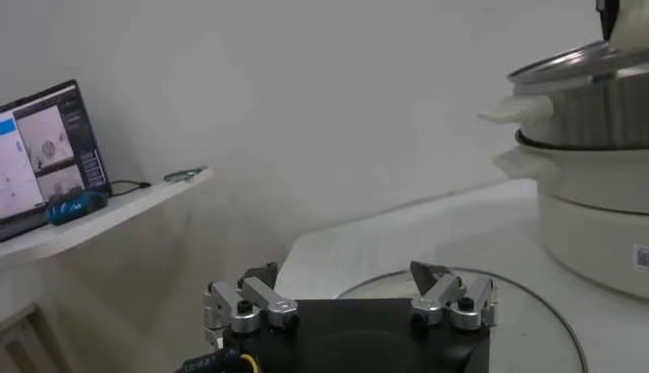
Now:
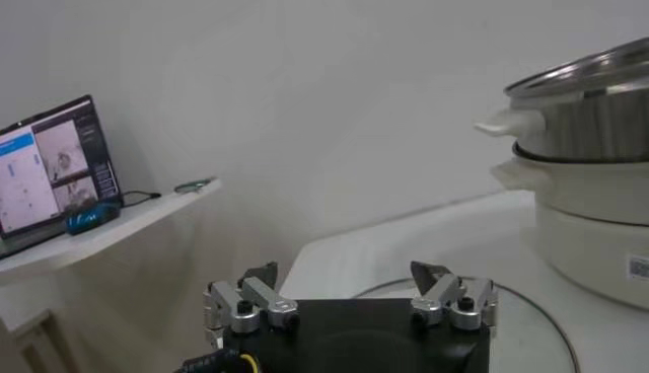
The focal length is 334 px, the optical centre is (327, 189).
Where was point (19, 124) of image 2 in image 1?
[0, 109]
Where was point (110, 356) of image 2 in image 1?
[99, 349]
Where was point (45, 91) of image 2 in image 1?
[26, 76]
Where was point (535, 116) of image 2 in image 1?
[543, 101]
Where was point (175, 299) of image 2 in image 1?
[166, 291]
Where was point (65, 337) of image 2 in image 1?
[52, 330]
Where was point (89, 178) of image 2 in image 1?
[75, 167]
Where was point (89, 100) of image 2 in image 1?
[74, 85]
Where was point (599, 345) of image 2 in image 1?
[603, 335]
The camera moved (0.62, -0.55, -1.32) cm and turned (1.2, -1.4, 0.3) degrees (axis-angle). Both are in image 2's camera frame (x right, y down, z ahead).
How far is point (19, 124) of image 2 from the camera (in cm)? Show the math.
In image 1: (0, 109)
Lens distortion: small
With the camera's turn undone = (0, 109) rotated by (-1.2, 1.4, -0.3) degrees = (17, 120)
Parallax in y = 120 − 124 = -4 px, too small to triangulate
Depth by eye ≈ 77.4 cm
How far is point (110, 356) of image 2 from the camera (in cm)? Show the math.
In image 1: (99, 349)
Lens distortion: small
With the camera's turn undone = (99, 349) rotated by (-1.2, 1.4, -0.3) degrees = (109, 356)
Parallax in x = 109 − 110 = -1 px, too small to triangulate
Depth by eye ≈ 99.4 cm
